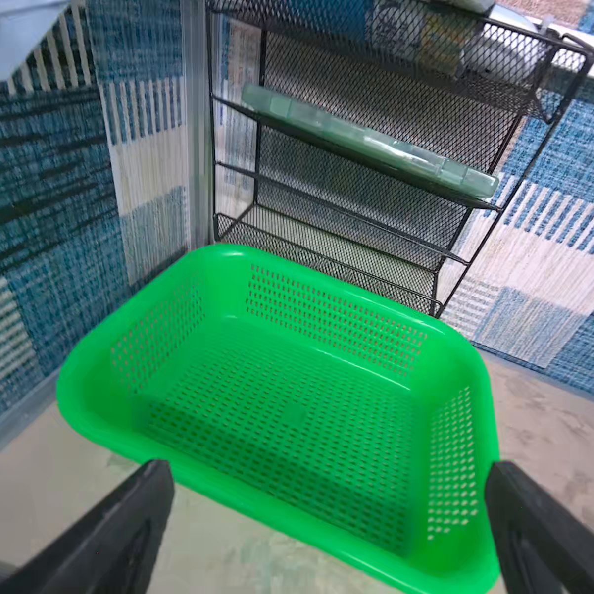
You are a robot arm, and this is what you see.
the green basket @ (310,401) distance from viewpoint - 40 centimetres.
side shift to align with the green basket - 3 centimetres to the left.
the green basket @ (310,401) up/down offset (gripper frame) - 21 centimetres down.
